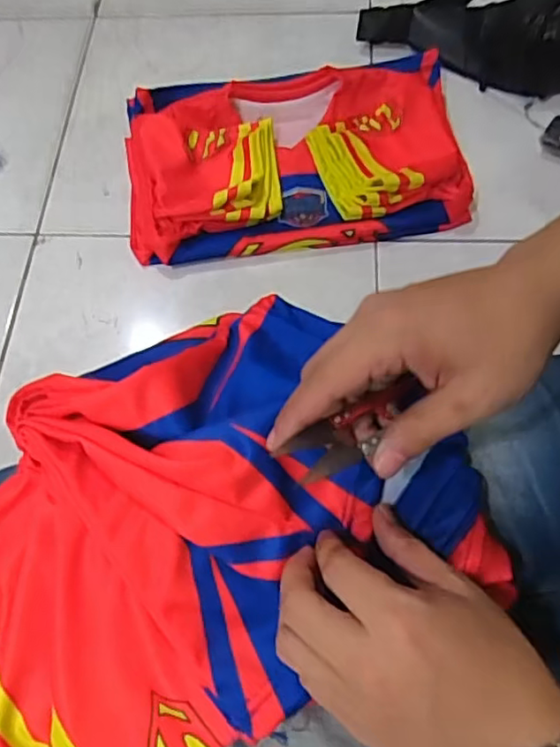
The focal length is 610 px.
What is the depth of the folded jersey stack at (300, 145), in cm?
73.2
